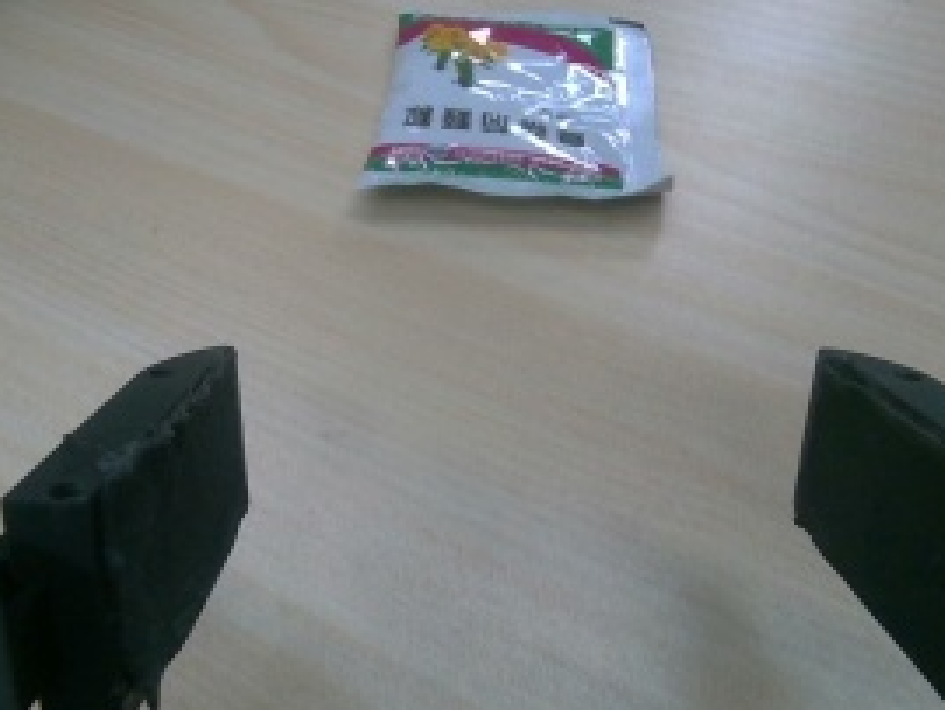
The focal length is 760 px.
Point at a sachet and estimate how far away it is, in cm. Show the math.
Position in the image: (512, 106)
Opposite edges: (388, 103), (657, 108)
Size in the image = √((657 - 388)² + (108 - 103)²) = 269 px
Real size ≈ 6.8 cm
Distance = focal length × real size / size in the image = 760 × 6.8 / 269 = 19.2 cm
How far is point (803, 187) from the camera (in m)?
0.177
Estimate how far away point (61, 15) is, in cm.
23.1
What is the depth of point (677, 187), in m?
0.178
